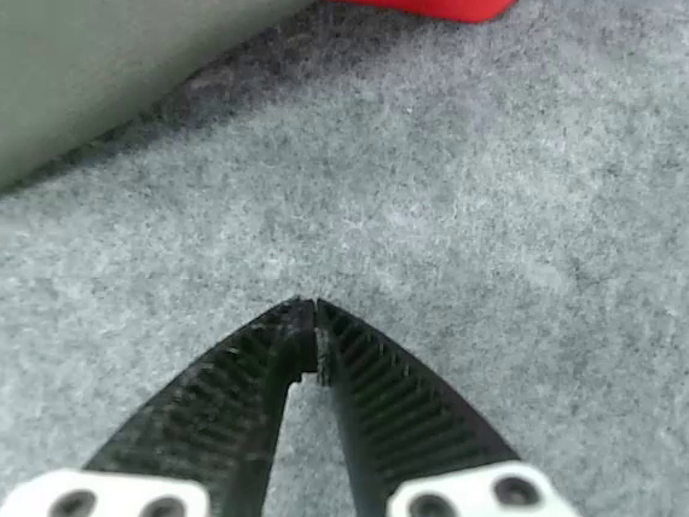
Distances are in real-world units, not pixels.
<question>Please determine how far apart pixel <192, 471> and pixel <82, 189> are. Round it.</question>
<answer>5 inches</answer>
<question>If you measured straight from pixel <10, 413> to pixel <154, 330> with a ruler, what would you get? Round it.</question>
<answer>2 inches</answer>
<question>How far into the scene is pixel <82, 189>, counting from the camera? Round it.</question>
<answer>7 inches</answer>
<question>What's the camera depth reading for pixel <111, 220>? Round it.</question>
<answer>7 inches</answer>
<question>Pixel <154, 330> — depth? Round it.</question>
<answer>7 inches</answer>
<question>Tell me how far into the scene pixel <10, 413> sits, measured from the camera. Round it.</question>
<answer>7 inches</answer>
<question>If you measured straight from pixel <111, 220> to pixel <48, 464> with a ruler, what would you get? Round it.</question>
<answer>3 inches</answer>
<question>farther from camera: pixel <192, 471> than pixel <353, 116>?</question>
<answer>No</answer>
